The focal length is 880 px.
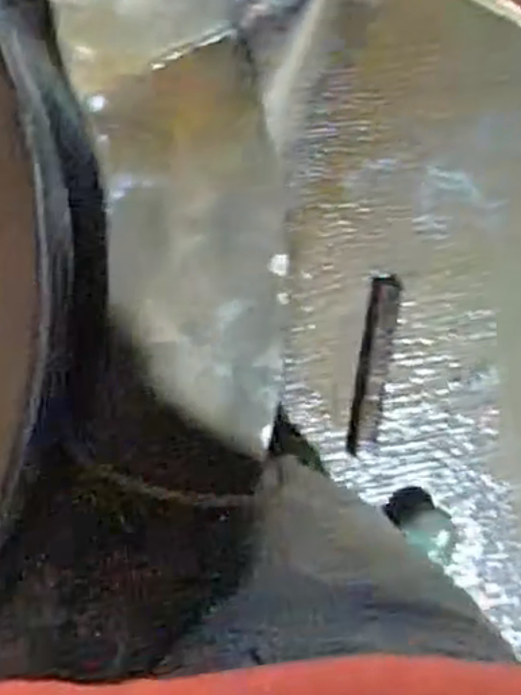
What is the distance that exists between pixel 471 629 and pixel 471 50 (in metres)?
0.903

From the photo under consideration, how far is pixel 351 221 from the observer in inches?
53.60

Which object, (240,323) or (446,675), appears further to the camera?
(240,323)

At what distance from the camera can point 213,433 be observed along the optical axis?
73.9cm

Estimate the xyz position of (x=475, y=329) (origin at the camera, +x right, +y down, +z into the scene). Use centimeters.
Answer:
(33.6, -2.8, 139.1)

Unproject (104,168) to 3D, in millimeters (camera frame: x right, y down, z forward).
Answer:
(-135, -155, 752)

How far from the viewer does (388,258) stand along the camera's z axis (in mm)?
1418

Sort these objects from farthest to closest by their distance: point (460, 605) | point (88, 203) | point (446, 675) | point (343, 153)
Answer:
point (343, 153), point (460, 605), point (88, 203), point (446, 675)

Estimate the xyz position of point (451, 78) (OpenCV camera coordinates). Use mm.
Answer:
(300, -423, 1378)

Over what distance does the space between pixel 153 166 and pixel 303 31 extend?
69.3 cm

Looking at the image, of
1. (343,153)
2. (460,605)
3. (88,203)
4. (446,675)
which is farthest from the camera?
(343,153)

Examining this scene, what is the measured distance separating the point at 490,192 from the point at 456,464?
464mm

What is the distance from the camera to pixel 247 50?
2.502ft

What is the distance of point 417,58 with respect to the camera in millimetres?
1379

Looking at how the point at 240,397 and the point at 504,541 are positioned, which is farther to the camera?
the point at 504,541

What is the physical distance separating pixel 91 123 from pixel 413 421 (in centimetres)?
80.7

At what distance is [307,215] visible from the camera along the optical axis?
1.376 meters

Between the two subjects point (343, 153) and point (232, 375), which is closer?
point (232, 375)

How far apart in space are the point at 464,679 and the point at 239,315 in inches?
19.32

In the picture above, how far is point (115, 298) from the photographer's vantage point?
0.752m

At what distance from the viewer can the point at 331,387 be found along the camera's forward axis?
1.374 meters

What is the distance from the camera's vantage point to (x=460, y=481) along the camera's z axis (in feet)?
4.628

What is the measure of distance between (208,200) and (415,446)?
2.477ft
